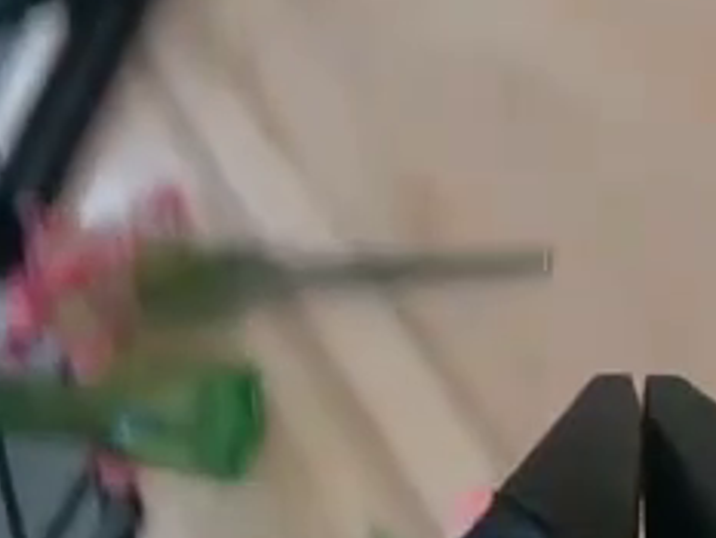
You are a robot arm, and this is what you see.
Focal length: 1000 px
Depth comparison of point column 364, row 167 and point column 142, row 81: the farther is point column 142, row 81.
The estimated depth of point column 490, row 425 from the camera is 38.9 cm.
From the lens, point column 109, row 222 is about 67.0 cm away.
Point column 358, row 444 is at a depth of 44.9 cm.
